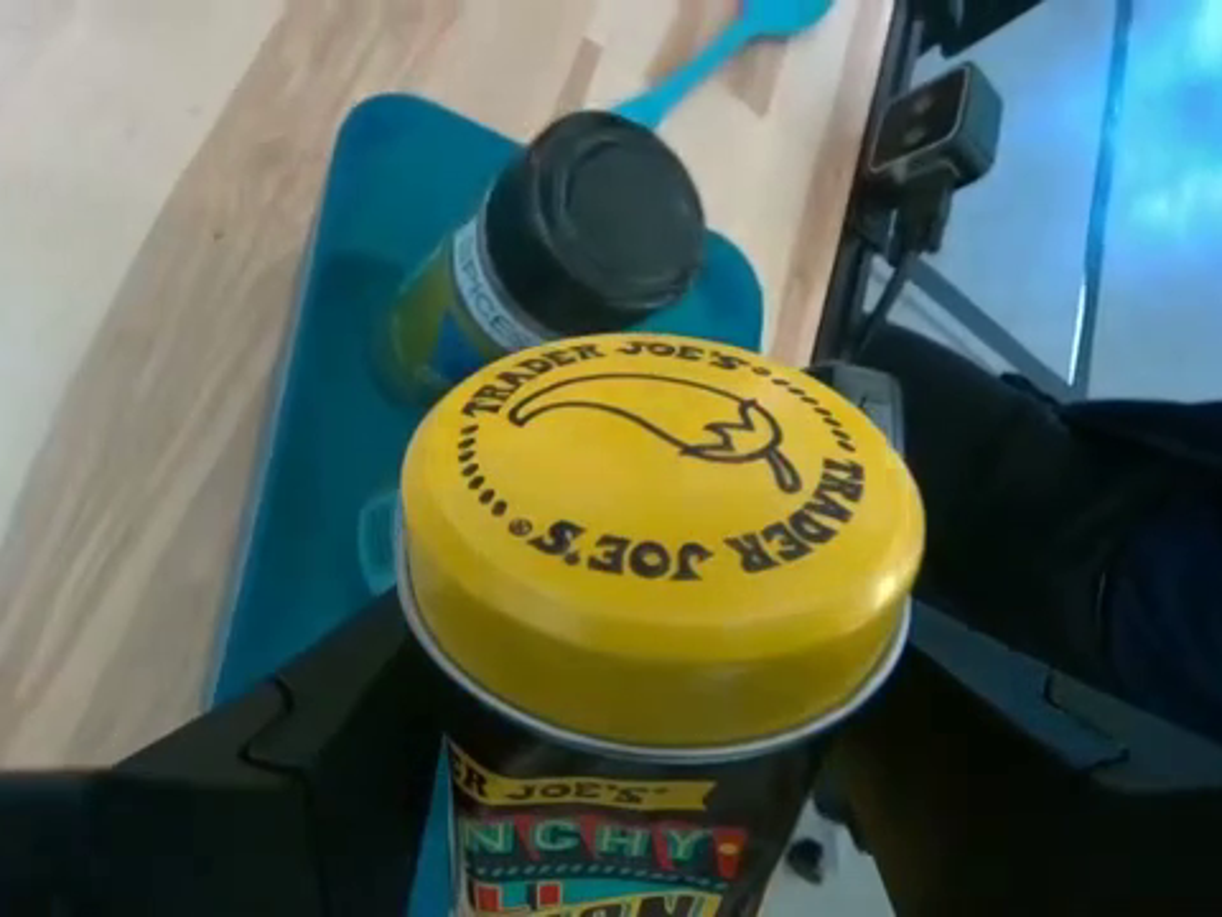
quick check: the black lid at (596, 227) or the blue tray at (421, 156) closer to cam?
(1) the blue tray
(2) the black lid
2
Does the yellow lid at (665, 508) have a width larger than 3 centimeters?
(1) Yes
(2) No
1
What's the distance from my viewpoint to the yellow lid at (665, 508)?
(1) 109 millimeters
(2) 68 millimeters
2
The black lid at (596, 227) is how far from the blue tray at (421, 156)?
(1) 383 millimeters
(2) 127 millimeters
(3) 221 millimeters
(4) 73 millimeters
2
